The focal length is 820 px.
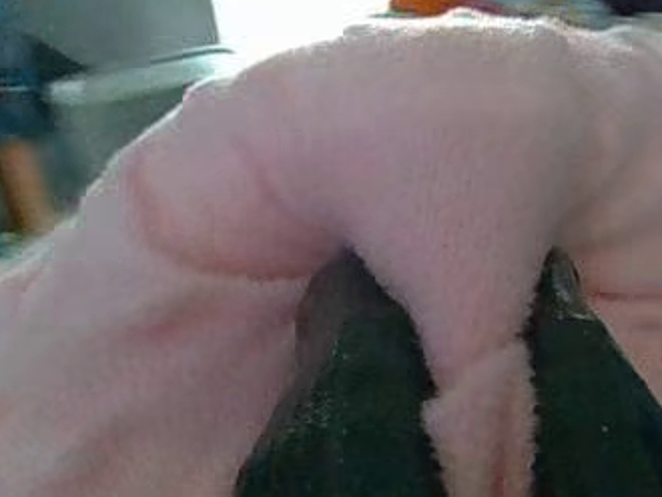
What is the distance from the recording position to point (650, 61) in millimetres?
117

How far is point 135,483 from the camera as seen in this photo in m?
0.09

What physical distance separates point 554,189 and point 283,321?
3.6 cm

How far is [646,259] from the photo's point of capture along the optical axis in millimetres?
115

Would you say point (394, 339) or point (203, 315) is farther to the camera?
point (203, 315)

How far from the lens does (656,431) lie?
0.198 feet

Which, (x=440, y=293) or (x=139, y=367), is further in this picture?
(x=139, y=367)

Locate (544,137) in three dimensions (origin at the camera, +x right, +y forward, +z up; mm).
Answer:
(22, 82, 11)

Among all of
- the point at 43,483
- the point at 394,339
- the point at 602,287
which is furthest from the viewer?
the point at 602,287

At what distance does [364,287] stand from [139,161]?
0.149ft

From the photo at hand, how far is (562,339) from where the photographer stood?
67mm

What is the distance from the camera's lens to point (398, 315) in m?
0.07

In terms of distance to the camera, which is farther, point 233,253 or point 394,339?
point 233,253

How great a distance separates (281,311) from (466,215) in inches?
1.28

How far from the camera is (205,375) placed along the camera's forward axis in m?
0.10

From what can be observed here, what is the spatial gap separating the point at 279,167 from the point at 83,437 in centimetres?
3.7

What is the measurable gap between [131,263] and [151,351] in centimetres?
1.2

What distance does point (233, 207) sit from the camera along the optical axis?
0.326 feet

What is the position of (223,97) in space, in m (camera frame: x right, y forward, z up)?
(-0.014, 0.103, 0.019)

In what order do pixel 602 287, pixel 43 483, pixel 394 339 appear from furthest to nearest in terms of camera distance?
pixel 602 287, pixel 43 483, pixel 394 339

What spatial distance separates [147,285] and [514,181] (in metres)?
0.05

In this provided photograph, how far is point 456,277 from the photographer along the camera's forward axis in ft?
0.24

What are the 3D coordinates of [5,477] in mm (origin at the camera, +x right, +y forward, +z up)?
(-36, 93, -26)
